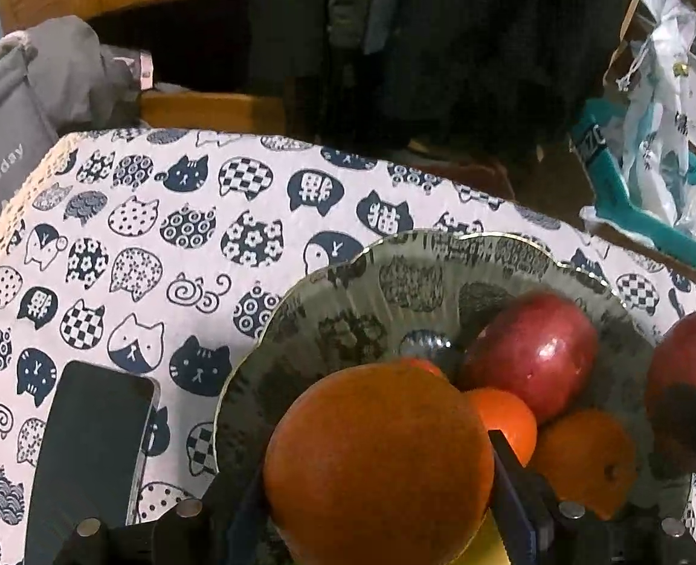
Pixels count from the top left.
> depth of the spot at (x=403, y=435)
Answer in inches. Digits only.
3.0
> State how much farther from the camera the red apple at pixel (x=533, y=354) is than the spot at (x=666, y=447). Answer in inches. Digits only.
2.2
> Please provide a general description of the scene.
A table is covered with a white cloth printed with dark, patterned cat shapes. A scalloped glass bowl containing red and orange fruit stands on it, with a dark smartphone lying to the left. Various bags and other items are visible beyond the table.
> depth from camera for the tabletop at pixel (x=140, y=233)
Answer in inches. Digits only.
9.2
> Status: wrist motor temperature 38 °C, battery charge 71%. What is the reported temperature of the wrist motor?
The reported wrist motor temperature is 38 °C.
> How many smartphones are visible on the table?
One smartphone.
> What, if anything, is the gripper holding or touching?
The gripper is holding a large, round orange fruit.
